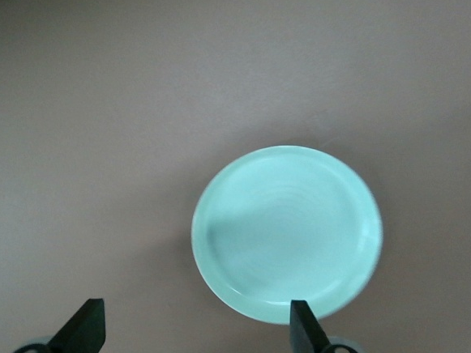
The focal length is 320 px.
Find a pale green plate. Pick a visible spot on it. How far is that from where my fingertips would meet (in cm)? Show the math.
Where the fingertips would meet: at (198, 306), depth ≈ 16.4 cm
Pale green plate: at (286, 223), depth ≈ 31.9 cm
Ahead = object depth − fingertip depth = 31.9 − 16.4 = 15.5 cm
Right of the fingertips ≈ 8.0 cm
Down from the fingertips ≈ -2.7 cm
Total distance = √(ahead² + right² + down²) = √(15.5² + 8.0² + (-2.7)²) = 17.7 cm
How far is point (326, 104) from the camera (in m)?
0.294
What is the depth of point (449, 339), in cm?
32.9
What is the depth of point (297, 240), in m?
0.322
